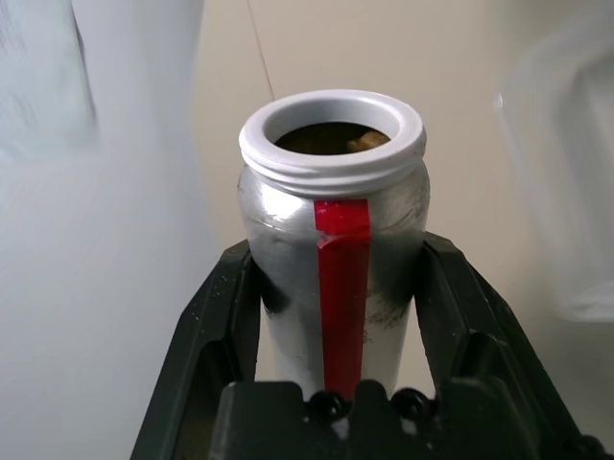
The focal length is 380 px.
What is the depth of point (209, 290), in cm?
9.3
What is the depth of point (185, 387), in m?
0.070
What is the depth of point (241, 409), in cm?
6.1
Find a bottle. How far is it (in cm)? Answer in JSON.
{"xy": [332, 241], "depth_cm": 8.6}
